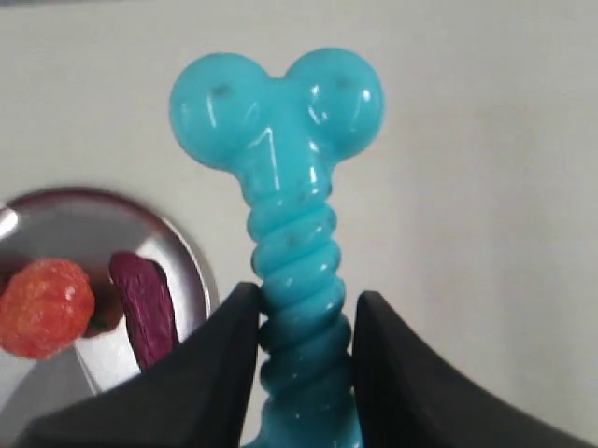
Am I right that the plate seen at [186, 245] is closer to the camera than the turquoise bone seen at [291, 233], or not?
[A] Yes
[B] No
B
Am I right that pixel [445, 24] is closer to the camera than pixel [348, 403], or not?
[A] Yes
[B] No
B
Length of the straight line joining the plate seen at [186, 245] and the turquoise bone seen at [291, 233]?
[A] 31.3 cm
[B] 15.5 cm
A
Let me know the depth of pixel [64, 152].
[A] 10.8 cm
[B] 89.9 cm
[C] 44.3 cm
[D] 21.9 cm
C
